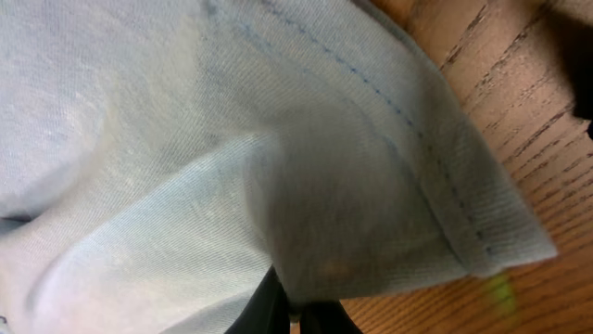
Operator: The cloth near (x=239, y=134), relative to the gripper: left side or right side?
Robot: Left, that's it.
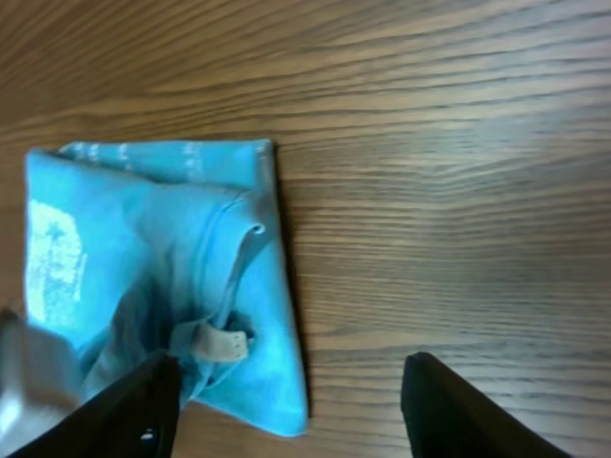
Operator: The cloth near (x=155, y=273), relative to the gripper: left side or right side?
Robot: Left, that's it.
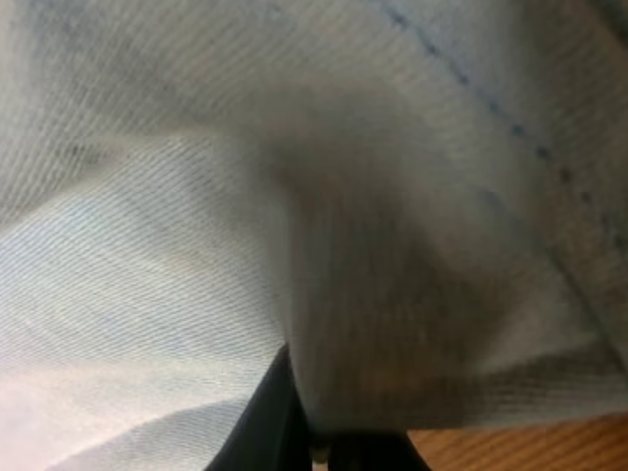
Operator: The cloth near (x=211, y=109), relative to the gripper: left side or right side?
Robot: Left, that's it.
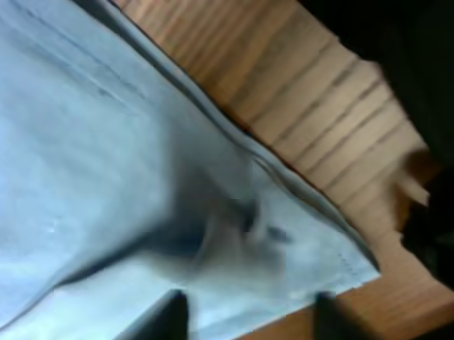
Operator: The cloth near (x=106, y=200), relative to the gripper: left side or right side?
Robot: Left, that's it.
